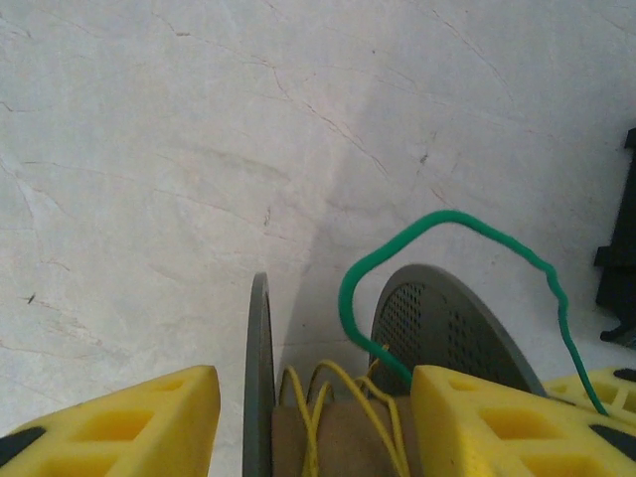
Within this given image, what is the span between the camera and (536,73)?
28.2 cm

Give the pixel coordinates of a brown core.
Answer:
(343, 437)

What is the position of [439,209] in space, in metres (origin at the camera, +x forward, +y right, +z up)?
(0.267, 0.087, 0.021)

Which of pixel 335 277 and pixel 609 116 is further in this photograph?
pixel 609 116

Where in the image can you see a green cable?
(452, 220)

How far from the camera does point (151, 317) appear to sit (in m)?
0.243

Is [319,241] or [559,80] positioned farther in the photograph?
[559,80]

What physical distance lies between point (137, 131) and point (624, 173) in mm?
343

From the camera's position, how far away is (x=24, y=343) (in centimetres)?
23.5

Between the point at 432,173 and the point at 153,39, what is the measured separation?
0.208 metres

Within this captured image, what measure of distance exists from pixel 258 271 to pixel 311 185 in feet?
0.218

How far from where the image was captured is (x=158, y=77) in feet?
0.836

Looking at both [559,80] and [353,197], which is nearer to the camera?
[353,197]

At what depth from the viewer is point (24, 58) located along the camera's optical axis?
24.7cm

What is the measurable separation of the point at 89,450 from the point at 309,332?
0.651 feet

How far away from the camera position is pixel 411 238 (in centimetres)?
26.3

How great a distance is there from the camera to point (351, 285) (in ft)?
0.842

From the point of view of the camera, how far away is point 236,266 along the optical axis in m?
0.250

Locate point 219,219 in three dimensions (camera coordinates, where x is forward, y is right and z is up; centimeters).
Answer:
(25.2, -6.0, 1.3)
